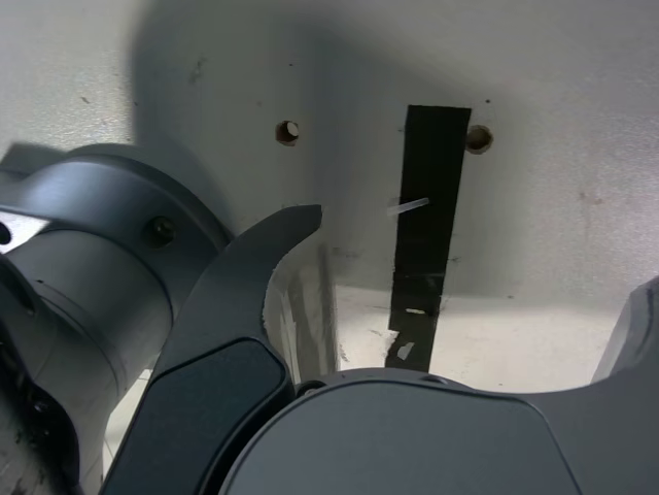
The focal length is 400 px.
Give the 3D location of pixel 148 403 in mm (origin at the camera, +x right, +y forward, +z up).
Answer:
(-29, 65, -25)

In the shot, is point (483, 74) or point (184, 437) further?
point (483, 74)

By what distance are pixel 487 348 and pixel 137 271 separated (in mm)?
147

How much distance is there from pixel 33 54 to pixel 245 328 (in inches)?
5.70

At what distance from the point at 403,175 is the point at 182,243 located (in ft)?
0.292

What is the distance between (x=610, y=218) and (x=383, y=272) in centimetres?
8.2

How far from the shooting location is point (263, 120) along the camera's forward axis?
143 millimetres

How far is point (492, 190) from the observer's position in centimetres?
14.0

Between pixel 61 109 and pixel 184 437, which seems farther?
pixel 61 109

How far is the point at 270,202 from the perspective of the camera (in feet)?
0.519

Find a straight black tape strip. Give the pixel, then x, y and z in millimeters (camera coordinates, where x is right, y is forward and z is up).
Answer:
(427, 237), at (39, 154, 4)

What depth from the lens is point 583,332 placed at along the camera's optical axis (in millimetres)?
161

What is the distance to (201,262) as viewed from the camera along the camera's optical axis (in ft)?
0.531

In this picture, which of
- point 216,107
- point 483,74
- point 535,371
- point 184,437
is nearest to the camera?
point 184,437

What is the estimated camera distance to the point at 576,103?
0.123 meters

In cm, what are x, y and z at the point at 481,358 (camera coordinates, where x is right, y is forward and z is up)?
(6.8, 17.7, -4.9)

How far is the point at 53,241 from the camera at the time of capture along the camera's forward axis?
5.55 inches

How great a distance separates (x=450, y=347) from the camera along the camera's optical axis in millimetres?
176
